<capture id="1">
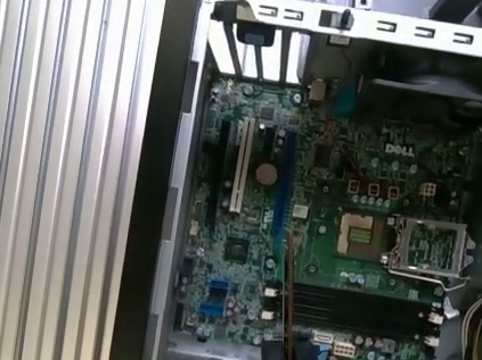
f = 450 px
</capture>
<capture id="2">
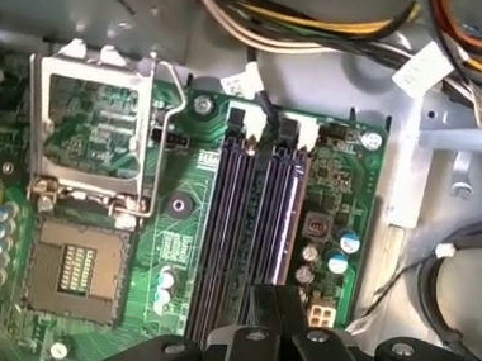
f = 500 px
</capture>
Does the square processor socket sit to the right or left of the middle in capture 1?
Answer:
right
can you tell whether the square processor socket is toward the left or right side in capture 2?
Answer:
left
